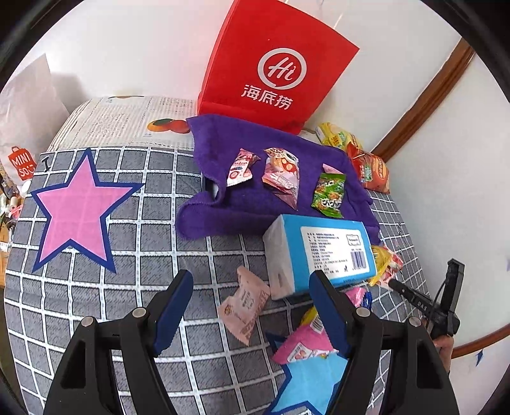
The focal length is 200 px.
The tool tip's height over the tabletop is 0.091 m.
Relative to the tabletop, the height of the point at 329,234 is 0.057 m.
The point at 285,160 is 0.056 m above the tabletop.
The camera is 0.212 m above the tabletop.
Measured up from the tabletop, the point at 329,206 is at 0.022 m.
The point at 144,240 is 0.000 m above the tabletop.
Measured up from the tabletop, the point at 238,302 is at 0.028 m.
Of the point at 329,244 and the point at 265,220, the point at 265,220 is lower.
